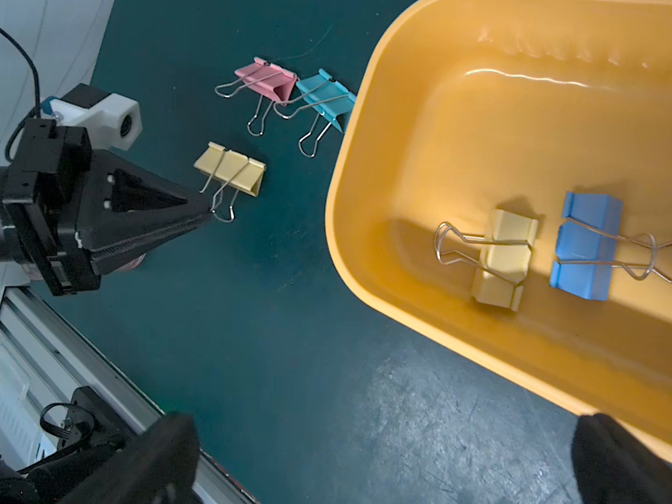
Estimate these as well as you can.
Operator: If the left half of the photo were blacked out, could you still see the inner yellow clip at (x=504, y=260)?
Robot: yes
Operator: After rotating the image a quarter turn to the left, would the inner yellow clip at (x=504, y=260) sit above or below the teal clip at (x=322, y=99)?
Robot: above
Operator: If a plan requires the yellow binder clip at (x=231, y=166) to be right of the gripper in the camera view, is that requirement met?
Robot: no
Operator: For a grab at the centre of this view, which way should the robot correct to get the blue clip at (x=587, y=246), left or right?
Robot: right
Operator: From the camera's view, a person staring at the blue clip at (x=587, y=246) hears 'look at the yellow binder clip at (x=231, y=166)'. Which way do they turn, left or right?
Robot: left
